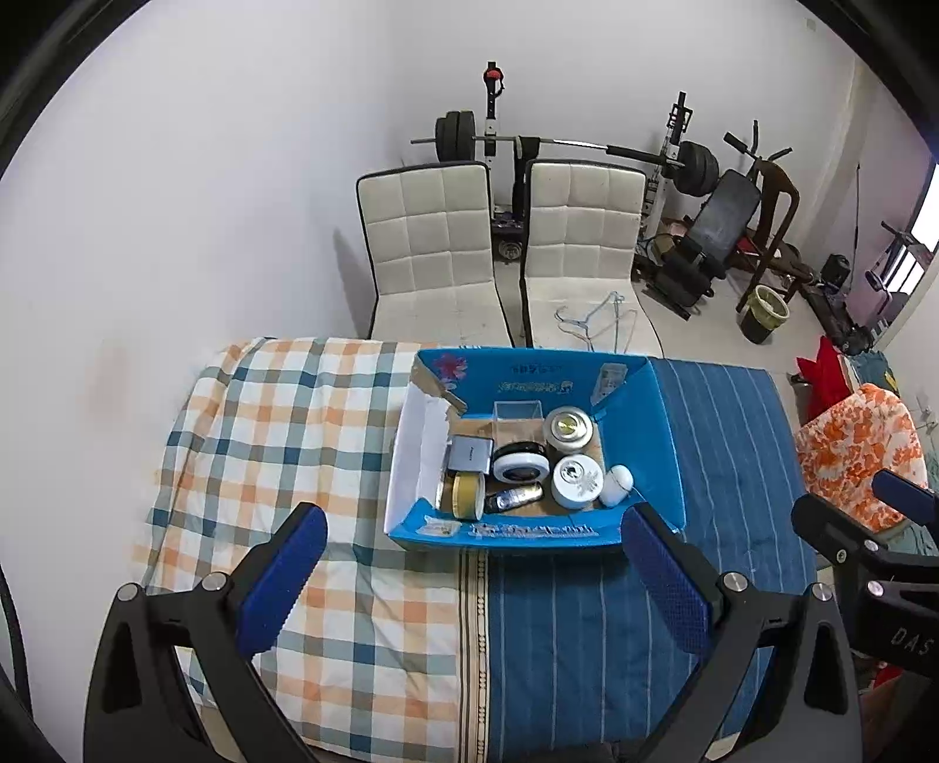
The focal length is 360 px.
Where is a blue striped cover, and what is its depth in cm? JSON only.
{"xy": [728, 446], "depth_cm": 50.8}
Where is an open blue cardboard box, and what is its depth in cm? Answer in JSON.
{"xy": [666, 435], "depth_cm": 40.6}
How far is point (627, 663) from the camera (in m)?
0.348
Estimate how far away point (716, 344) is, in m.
1.569
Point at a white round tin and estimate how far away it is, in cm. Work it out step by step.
Location: (578, 482)
Endpoints: (576, 453), (576, 510)
Apparent span = 510 − 453 = 57 px
True span ≈ 7.6 cm
Distance = focal length × true span ÷ apparent span = 360 × 7.6 ÷ 57 = 48.0 cm
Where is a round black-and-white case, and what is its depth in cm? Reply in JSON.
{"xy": [521, 461], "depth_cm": 44.3}
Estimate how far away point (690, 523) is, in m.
0.444
